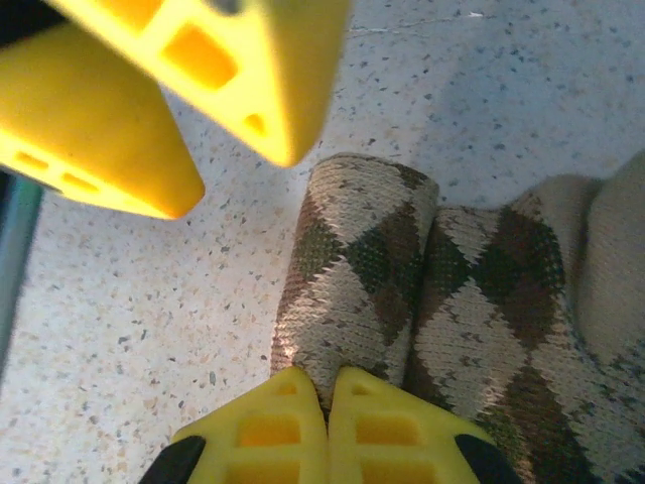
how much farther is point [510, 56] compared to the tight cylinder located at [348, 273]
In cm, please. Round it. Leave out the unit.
4
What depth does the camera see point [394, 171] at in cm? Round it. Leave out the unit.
10
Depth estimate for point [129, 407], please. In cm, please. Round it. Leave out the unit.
14
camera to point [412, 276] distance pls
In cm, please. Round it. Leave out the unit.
10
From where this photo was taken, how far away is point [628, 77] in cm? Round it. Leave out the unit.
12
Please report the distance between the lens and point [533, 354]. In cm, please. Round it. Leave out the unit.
9
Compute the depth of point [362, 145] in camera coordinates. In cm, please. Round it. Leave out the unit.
15
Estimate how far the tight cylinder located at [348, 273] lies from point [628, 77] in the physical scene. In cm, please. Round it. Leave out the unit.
11
